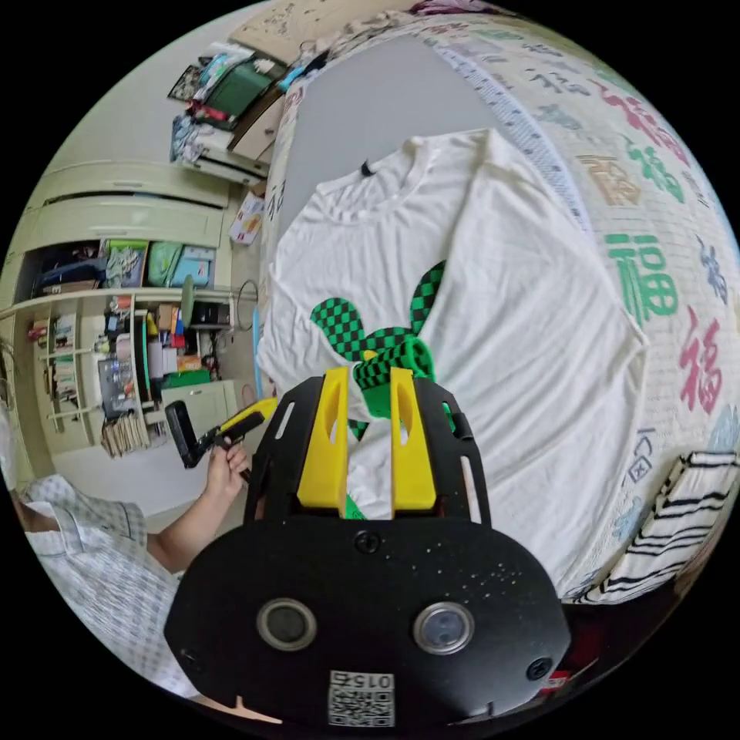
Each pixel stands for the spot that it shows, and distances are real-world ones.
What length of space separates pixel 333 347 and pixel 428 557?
26.2 cm

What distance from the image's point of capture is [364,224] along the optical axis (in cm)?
22.9

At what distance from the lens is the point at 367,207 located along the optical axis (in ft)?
0.735

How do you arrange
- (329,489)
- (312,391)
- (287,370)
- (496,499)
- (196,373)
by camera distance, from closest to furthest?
(329,489), (312,391), (496,499), (287,370), (196,373)

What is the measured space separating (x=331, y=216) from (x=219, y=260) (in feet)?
5.623

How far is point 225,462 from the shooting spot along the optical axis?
0.269 meters

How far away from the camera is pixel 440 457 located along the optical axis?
0.071m

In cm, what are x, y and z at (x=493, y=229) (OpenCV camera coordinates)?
(10.9, -13.0, 14.9)

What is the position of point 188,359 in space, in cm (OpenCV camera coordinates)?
(-147.9, -13.0, 138.3)

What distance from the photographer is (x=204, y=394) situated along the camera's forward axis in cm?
139.2

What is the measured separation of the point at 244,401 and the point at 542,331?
1.761 m

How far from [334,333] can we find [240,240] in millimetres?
1448

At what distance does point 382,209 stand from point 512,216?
0.478 ft

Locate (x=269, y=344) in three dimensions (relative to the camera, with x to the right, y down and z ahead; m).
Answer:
(-0.182, -0.055, 0.359)

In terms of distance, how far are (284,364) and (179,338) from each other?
1.688 m

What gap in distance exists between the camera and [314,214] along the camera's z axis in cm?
27.2

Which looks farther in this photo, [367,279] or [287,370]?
[287,370]

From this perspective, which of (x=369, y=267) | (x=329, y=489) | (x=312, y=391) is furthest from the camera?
(x=369, y=267)

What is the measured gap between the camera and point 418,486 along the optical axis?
62 millimetres

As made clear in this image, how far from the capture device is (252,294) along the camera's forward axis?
1227 millimetres

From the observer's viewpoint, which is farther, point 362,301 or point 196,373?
point 196,373

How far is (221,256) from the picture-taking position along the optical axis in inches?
52.55

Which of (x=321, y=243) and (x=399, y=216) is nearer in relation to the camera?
(x=399, y=216)
